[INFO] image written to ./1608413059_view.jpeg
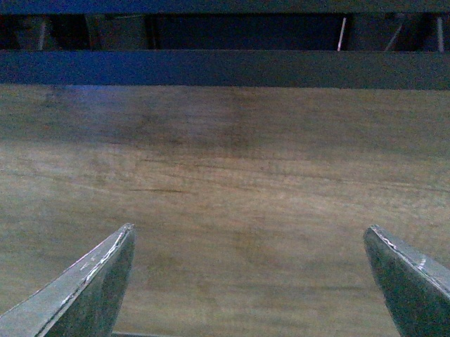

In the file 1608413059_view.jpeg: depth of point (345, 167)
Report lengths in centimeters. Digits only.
27.2
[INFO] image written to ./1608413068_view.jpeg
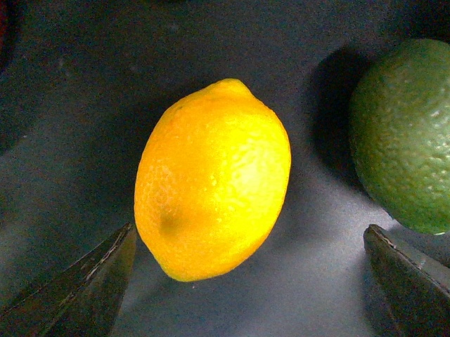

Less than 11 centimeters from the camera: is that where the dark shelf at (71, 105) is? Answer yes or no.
No
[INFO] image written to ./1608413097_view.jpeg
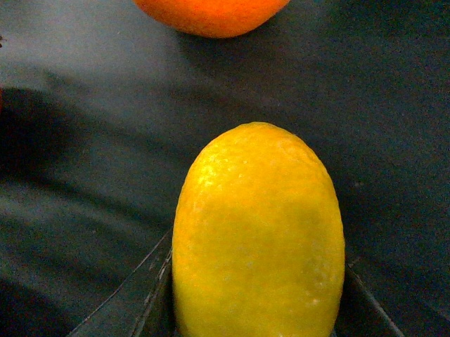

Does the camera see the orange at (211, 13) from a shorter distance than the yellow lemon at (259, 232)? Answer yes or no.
No
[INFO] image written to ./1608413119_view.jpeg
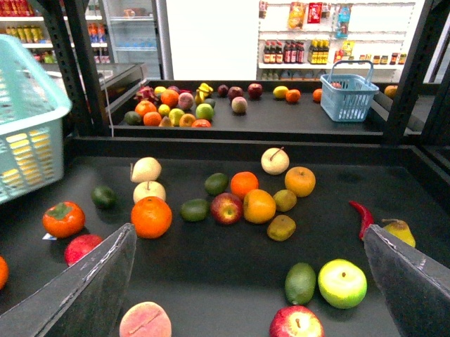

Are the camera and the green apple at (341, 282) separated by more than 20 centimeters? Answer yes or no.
Yes
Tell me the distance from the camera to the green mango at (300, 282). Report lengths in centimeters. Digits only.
52.0
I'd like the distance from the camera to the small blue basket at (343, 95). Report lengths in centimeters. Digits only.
136.0
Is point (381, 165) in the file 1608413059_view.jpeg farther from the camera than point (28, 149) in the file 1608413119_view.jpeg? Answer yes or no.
No
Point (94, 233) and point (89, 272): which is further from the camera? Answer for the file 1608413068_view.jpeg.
point (94, 233)
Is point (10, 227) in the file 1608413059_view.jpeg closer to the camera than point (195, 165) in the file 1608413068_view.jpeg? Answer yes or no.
No
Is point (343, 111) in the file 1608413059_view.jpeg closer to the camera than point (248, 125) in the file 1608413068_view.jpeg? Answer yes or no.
No
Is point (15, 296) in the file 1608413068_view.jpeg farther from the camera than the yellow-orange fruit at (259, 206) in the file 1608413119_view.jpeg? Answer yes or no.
No
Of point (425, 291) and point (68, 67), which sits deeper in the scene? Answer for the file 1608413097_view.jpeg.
point (68, 67)
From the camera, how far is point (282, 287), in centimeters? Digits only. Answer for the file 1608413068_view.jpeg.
17.4
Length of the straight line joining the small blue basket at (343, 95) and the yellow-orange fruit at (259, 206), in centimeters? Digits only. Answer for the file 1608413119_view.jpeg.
95.0
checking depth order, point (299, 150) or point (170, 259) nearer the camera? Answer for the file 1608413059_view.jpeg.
point (299, 150)
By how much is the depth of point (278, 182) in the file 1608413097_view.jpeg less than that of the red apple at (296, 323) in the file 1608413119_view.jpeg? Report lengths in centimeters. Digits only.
35.9
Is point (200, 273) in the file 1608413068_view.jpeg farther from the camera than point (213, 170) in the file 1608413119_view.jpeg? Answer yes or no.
No
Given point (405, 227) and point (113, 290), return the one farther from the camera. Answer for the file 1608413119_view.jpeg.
point (405, 227)
